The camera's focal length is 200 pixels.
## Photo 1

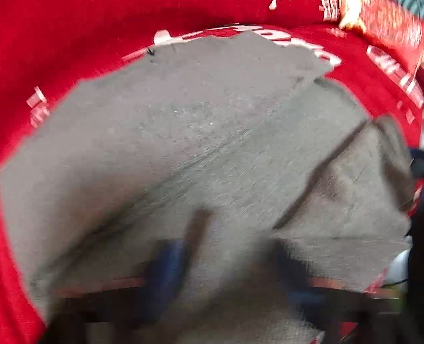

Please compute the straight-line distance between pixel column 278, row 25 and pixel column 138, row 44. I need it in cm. ~40.5cm
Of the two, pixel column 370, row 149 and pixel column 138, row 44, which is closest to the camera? pixel column 370, row 149
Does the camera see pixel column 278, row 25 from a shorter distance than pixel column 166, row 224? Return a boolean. false
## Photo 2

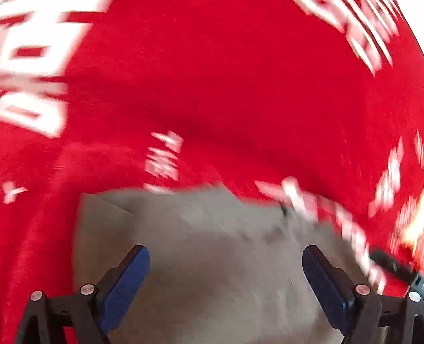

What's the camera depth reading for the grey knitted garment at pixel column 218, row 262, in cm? ~18.3cm
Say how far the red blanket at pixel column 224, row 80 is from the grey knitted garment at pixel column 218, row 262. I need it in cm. ~21.6cm
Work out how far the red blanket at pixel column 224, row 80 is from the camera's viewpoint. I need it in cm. ~24.8cm
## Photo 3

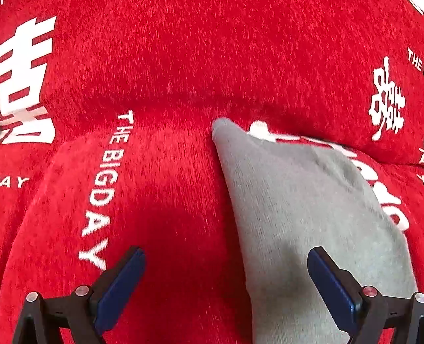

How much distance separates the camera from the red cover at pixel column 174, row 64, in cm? ~28.3cm
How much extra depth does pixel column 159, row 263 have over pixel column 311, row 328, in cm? ~7.8cm
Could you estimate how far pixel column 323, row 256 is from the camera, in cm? ~9.1cm
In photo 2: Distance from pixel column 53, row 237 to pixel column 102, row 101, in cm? ~18.9cm
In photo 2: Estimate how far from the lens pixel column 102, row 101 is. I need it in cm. ~24.5cm
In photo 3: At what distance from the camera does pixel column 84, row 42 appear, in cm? ~25.6cm
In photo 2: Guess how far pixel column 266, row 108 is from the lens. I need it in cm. ~27.5cm
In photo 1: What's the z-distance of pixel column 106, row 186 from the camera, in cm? ~14.6cm
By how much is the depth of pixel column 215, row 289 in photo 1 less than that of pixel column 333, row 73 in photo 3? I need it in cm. 18.4cm
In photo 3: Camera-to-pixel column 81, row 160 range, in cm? ~28.2cm
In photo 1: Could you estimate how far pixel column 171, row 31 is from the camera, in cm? ~33.1cm
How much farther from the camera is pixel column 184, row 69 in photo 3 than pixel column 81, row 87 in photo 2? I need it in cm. 6.5cm
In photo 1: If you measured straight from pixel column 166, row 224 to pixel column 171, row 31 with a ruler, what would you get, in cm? ~37.5cm
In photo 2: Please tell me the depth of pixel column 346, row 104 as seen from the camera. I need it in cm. ~29.2cm
